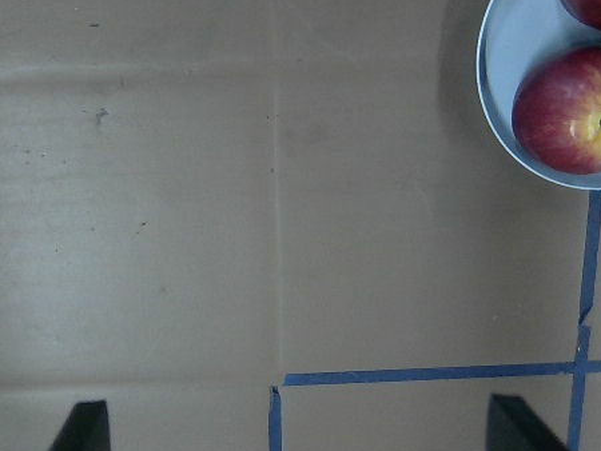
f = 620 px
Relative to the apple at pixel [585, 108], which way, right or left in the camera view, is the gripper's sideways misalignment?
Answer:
Left.
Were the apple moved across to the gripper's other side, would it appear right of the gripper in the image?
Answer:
No.
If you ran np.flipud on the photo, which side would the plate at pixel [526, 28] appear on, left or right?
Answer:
Right.
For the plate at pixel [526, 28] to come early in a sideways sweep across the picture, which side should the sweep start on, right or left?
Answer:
Right.
